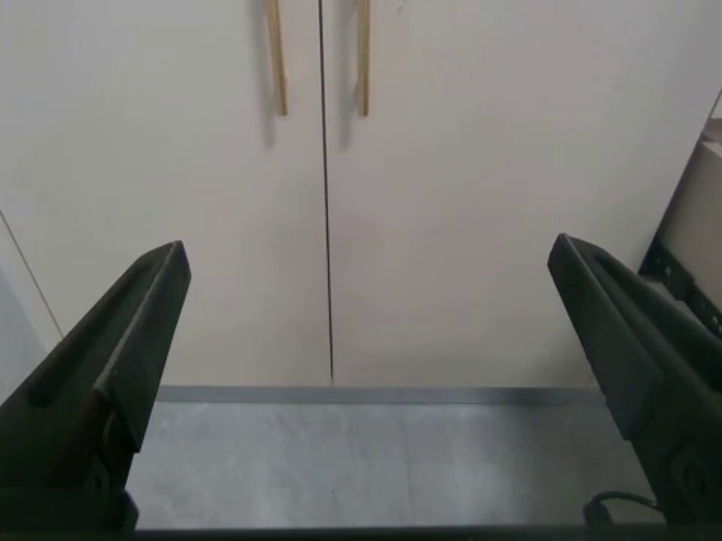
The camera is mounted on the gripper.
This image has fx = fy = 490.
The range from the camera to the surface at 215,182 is 0.566 m.
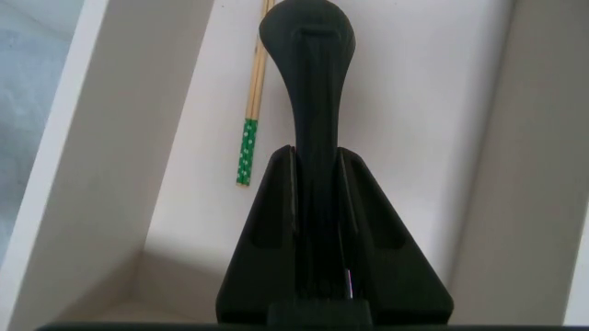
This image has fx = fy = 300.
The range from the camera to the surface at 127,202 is 0.295 m.
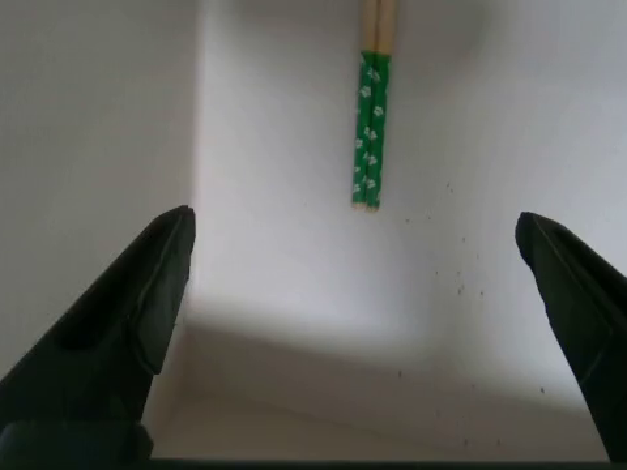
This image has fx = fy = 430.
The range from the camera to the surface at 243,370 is 0.277 m.
